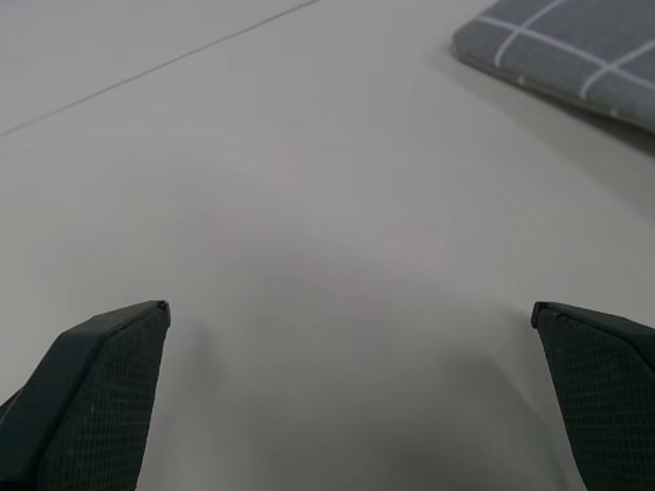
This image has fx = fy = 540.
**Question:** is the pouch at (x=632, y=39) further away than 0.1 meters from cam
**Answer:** Yes

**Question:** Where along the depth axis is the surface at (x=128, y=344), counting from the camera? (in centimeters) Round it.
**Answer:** 8 centimeters

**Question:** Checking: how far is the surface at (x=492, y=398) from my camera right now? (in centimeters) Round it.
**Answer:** 11 centimeters

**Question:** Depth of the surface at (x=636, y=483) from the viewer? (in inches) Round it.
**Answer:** 3 inches

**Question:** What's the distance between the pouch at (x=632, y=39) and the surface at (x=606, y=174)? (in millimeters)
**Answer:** 50 millimeters

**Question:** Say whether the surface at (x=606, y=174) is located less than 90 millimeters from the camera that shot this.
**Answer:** No

